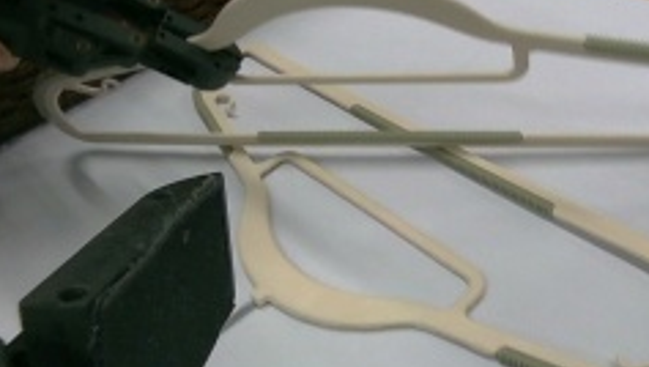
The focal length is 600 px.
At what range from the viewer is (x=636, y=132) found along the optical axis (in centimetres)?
29.4

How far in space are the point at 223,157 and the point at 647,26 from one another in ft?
0.94

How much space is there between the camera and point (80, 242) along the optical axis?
34.2cm

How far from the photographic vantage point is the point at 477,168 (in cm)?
30.4

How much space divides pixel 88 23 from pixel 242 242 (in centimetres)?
12.1

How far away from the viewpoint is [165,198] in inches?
3.62

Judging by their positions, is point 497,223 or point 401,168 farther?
point 401,168

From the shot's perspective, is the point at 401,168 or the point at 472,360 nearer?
the point at 472,360

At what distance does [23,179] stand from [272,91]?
160 millimetres

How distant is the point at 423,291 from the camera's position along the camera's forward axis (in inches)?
10.22

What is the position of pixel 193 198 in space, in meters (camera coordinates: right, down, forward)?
(-0.018, 0.002, 0.090)

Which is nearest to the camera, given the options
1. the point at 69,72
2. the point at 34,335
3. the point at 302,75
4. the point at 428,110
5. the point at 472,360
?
the point at 34,335

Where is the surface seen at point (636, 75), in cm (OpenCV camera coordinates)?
(18.7, -6.5, 33.1)

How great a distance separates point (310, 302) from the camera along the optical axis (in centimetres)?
27.0

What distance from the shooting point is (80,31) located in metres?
0.27

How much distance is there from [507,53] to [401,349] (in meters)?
0.23

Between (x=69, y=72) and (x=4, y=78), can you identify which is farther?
(x=4, y=78)

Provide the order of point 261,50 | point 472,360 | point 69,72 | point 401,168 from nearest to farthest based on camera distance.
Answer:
point 472,360 < point 69,72 < point 401,168 < point 261,50

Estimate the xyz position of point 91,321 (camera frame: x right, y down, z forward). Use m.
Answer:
(-0.024, 0.014, 0.067)

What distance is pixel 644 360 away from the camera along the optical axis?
0.21m

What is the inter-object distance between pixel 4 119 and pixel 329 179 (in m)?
0.23

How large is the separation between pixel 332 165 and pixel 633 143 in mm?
163

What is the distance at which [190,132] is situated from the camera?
0.39 m
